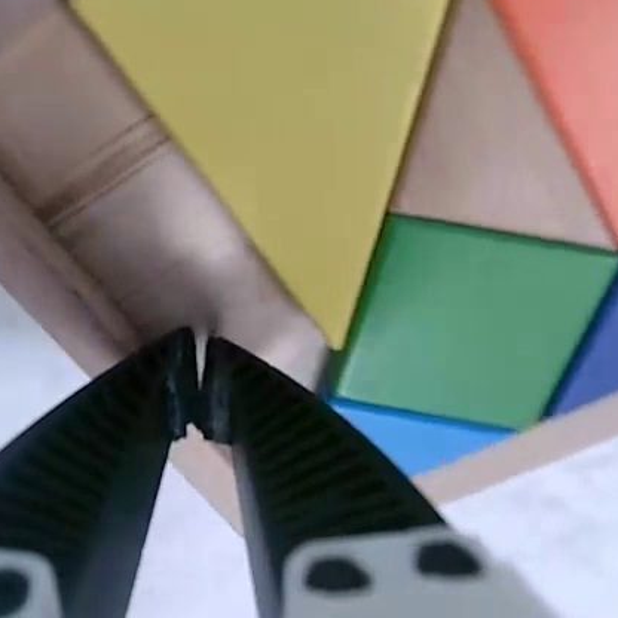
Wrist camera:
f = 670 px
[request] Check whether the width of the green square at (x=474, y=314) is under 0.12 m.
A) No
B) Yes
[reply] B)
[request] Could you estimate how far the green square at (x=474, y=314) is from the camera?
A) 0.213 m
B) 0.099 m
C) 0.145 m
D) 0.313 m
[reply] C)
